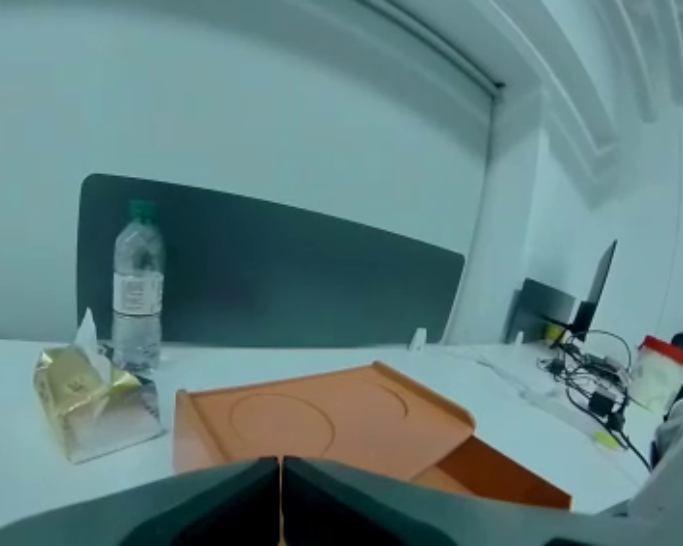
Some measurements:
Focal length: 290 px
Quick one: the surface at (546, 305) nearer the lens than the surface at (137, 172)? Answer in JSON.
Answer:
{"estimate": false}
I need the depth offset of the surface at (369, 172) relative to the box near (330, 421), please. In inches, please. Answer in JSON.
Answer:
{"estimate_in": 25.7}
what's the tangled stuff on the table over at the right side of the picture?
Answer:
it's a messy bunch of dark cables.
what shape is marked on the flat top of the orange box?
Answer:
there's a round, circular outline on it.
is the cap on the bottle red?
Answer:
no, the bottle's cap is green.
What depth does the camera see the surface at (367, 355) at in inches? Answer in JSON.
Answer:
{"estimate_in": 23.6}
